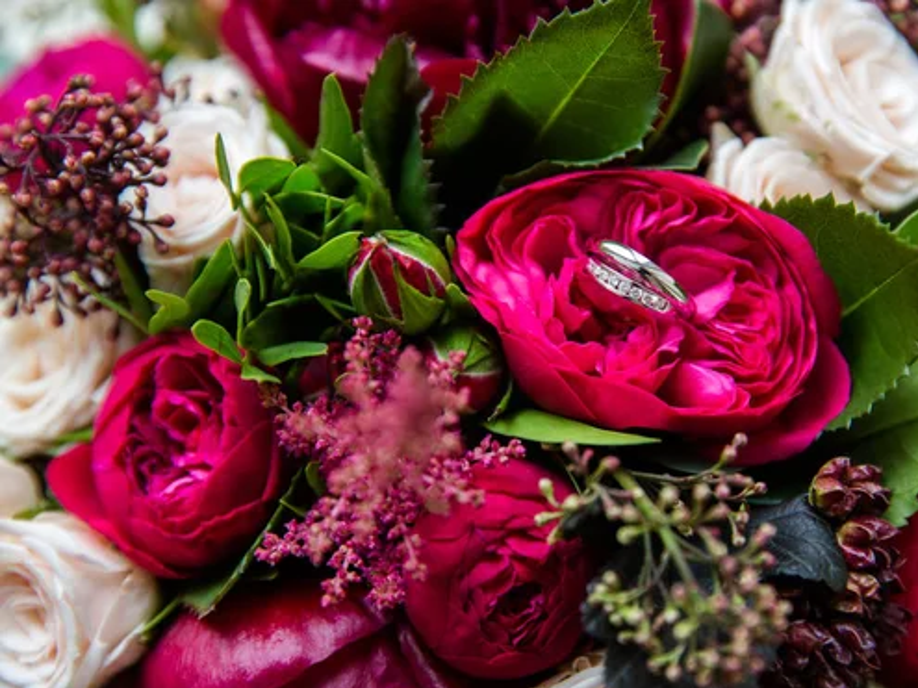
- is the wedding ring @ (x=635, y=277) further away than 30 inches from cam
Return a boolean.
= False
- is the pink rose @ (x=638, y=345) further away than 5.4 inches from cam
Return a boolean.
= True
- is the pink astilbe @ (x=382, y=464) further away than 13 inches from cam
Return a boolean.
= False
